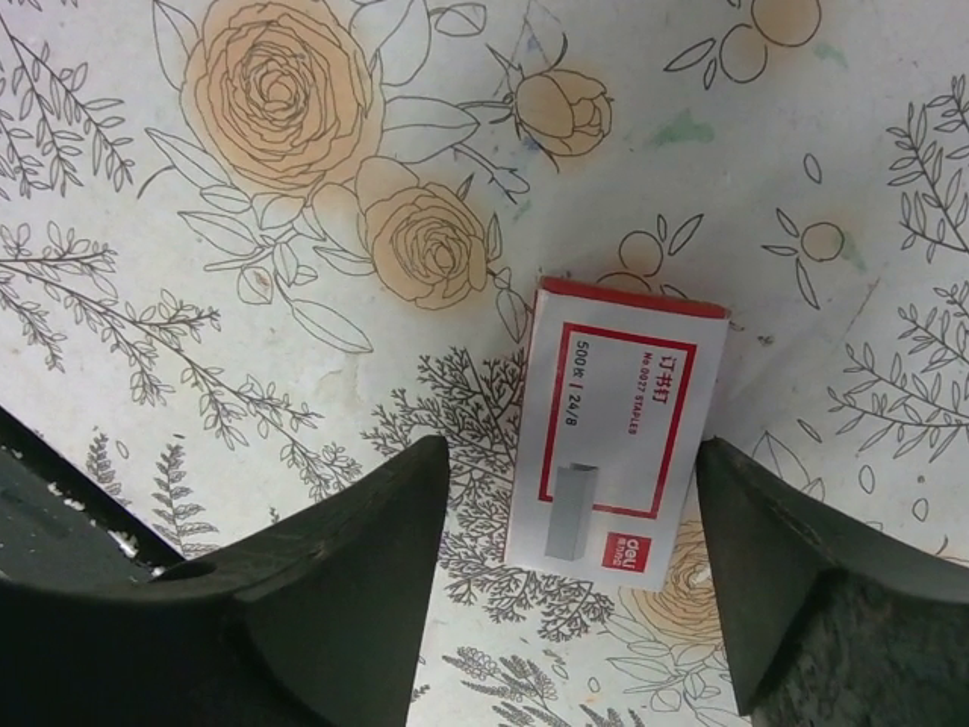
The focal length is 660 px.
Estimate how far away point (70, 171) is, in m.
0.14
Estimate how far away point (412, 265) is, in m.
0.14
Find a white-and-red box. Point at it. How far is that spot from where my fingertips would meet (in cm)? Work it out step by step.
Where the fingertips would meet: at (572, 452), depth ≈ 14.9 cm
White-and-red box: at (624, 347), depth ≈ 13.3 cm
Ahead = object depth − fingertip depth = 13.3 − 14.9 = -1.6 cm
Right of the fingertips ≈ 1.1 cm
Down from the fingertips ≈ -2.3 cm
Distance = √(ahead² + right² + down²) = √((-1.6)² + 1.1² + (-2.3)²) = 3.0 cm
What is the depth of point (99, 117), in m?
0.14
